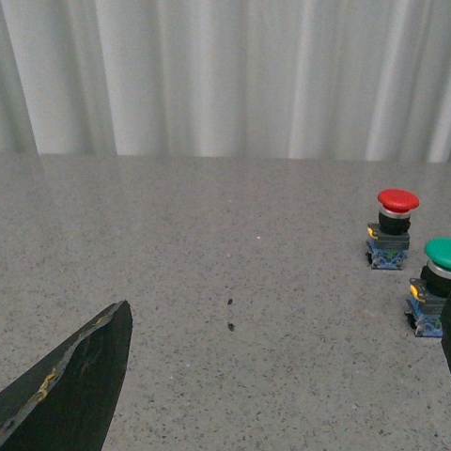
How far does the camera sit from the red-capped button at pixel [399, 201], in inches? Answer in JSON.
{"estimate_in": 13.8}

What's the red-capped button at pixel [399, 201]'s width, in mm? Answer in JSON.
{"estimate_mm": 35}

